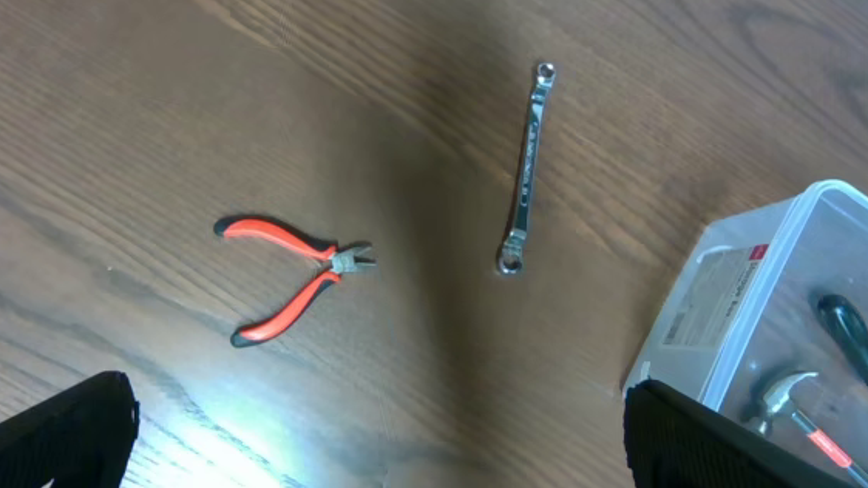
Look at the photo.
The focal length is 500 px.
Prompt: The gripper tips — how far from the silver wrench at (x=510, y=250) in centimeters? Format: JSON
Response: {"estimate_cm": 29}

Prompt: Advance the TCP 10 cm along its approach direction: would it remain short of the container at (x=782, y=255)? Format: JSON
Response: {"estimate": true}

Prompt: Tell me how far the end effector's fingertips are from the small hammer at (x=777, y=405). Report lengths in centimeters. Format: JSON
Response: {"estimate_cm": 41}

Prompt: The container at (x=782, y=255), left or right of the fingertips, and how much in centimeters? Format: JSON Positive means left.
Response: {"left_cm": -23}

